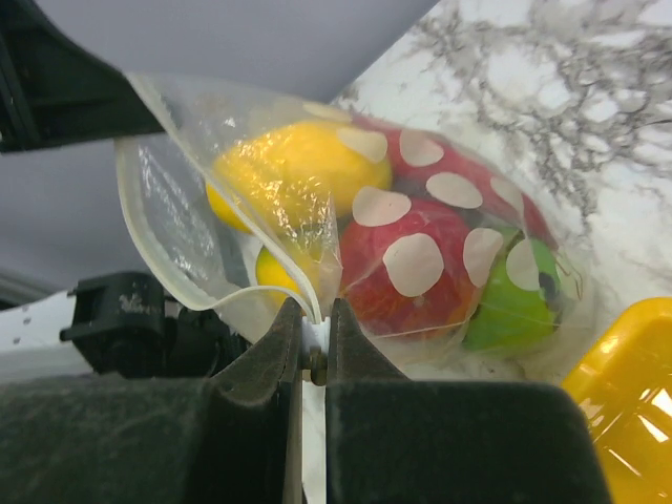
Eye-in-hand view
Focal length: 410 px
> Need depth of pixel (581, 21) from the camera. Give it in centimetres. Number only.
36.5
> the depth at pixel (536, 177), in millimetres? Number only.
322
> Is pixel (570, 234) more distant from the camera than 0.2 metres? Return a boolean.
True
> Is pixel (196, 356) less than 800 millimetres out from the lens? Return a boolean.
True
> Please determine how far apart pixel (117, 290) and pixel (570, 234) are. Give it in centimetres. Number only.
37.2
